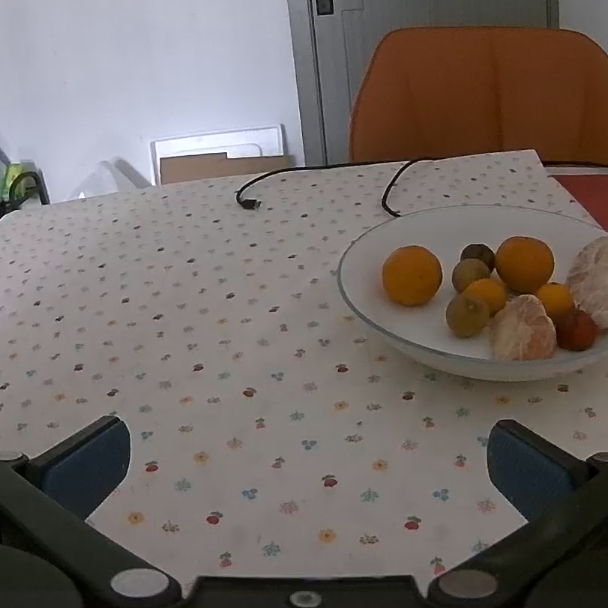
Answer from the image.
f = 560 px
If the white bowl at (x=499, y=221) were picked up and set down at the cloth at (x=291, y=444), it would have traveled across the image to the left.
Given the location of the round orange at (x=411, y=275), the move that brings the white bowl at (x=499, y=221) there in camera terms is 82 mm left, 44 mm down and 60 mm back.
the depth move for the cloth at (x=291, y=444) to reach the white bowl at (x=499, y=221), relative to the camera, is farther
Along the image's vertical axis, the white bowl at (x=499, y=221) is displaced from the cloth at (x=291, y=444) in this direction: up.
